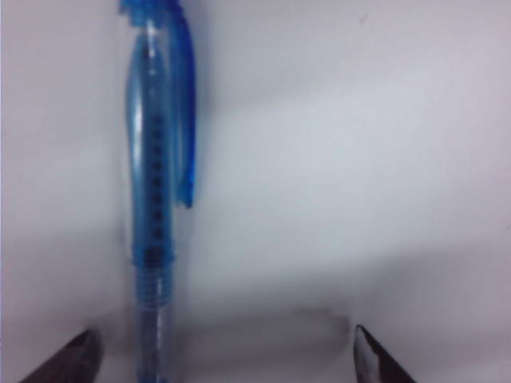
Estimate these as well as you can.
Would the hand remain short of the pen at (160, 89) following a 4 cm forward move along its axis? Answer yes or no.
Answer: no
Can you see if the pen at (160, 89) is left of the fingertips? Answer yes or no.
Answer: yes
In this camera frame, is the pen at (160, 89) above or below where the gripper is pointing, i.e. should it move up or down?
Answer: The answer is up.
